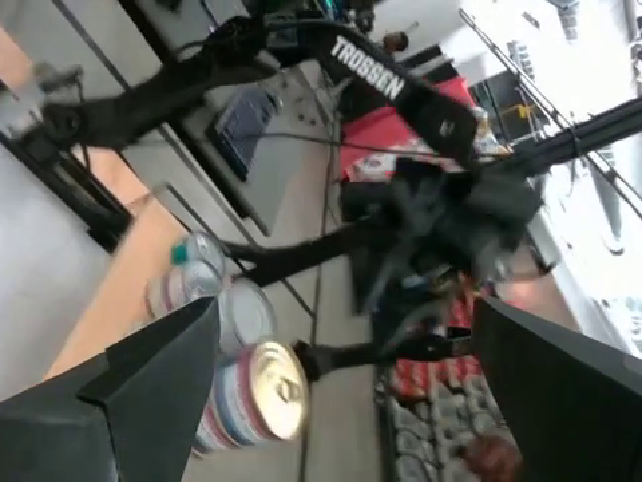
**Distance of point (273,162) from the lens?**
1.279 m

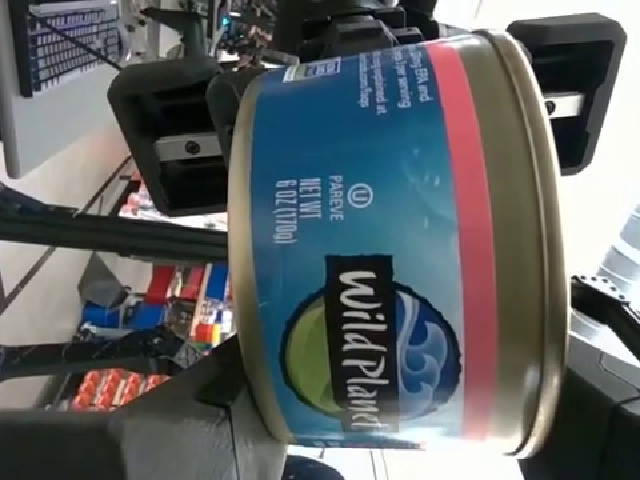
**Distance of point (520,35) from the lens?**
0.151 m

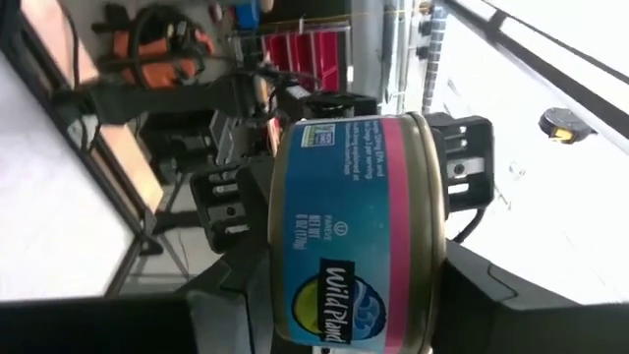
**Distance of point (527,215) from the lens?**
3.395 m

